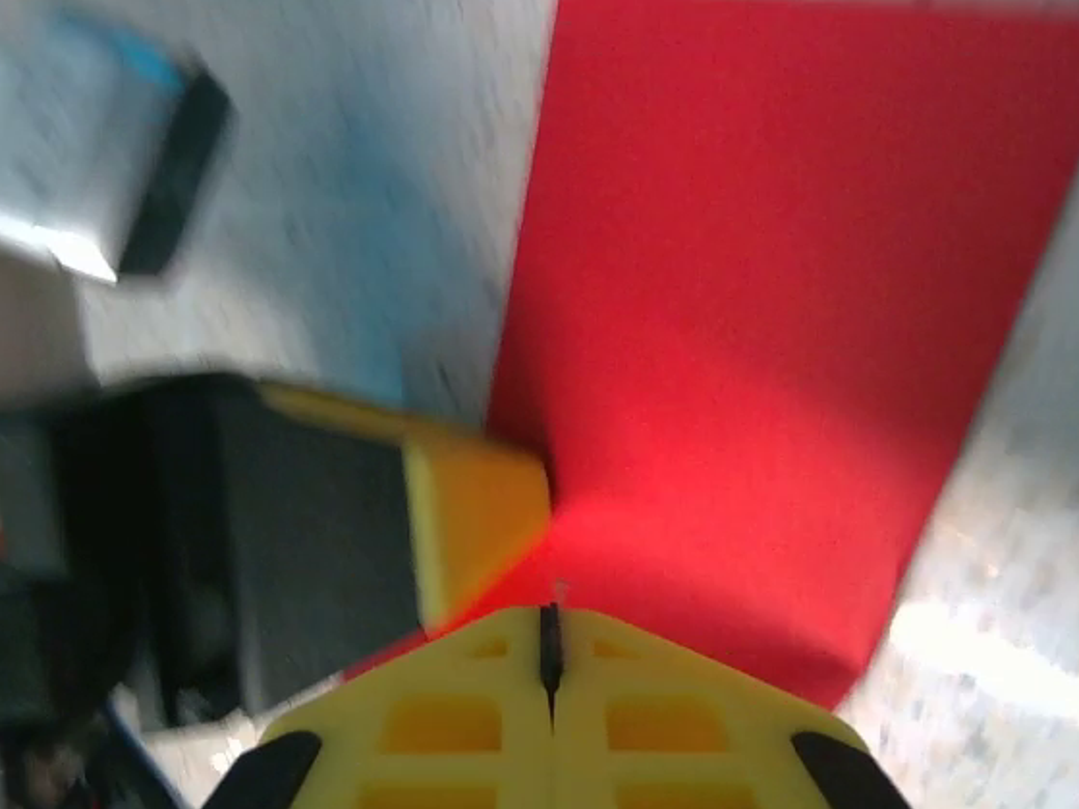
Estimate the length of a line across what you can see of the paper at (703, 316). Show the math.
Physical size ≈ 9.4 cm
Opposite edges: (511, 285), (995, 364)
Size in the image = sqrt((995 - 511)^2 + (364 - 285)^2) = 490 px
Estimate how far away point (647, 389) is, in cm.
14.8
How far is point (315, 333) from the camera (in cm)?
22.1
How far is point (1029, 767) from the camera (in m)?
0.114
